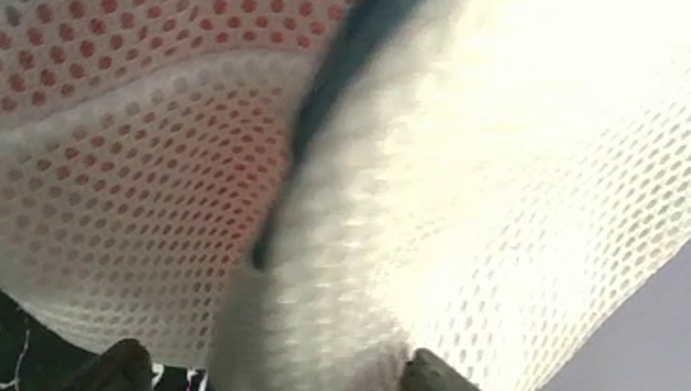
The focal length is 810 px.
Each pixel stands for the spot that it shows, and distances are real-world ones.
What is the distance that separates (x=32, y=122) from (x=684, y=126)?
11.1 cm

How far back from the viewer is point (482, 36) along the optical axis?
0.10 meters

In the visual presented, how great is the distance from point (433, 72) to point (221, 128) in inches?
1.92

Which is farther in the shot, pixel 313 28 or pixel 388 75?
pixel 313 28

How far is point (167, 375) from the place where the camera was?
288 millimetres

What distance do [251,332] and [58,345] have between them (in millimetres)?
139

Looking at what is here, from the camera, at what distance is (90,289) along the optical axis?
150mm

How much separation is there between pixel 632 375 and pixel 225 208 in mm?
549

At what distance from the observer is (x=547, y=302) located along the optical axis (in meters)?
0.16

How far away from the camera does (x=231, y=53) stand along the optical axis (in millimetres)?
130

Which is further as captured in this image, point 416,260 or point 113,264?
point 113,264

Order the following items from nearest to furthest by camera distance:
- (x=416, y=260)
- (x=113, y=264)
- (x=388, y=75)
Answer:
(x=388, y=75) → (x=416, y=260) → (x=113, y=264)

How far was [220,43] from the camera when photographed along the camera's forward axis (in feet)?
0.42

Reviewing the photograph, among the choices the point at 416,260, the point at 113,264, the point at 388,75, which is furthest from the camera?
the point at 113,264

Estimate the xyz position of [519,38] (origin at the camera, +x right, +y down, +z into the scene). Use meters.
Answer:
(0.021, -0.019, 0.104)

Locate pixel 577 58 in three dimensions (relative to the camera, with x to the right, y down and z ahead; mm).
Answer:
(32, -19, 116)

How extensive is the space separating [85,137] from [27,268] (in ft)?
0.10

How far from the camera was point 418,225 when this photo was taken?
0.12 m

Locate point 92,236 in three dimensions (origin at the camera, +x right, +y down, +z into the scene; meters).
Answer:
(-0.045, 0.007, 0.142)

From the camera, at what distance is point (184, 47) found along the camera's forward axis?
12.8 cm

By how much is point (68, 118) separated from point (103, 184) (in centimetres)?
1.4

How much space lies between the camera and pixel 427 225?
12.0cm
